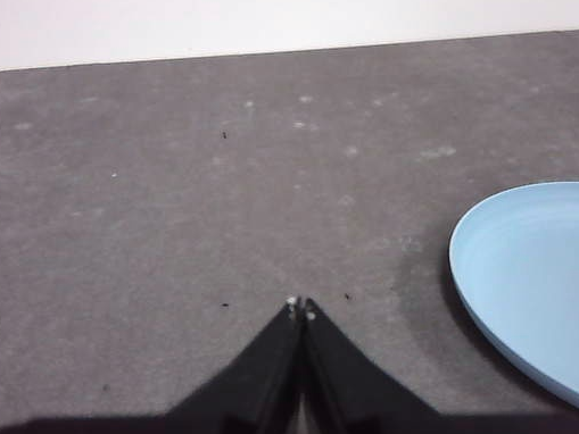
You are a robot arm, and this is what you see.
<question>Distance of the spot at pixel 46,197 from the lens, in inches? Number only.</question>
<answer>16.4</answer>
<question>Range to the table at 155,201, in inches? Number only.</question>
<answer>15.9</answer>
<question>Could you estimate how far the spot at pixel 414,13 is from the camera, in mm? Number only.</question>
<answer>731</answer>
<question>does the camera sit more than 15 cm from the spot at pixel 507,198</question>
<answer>yep</answer>
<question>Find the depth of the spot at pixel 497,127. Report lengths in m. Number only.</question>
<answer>0.501</answer>
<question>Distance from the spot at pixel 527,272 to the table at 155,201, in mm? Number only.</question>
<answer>269</answer>
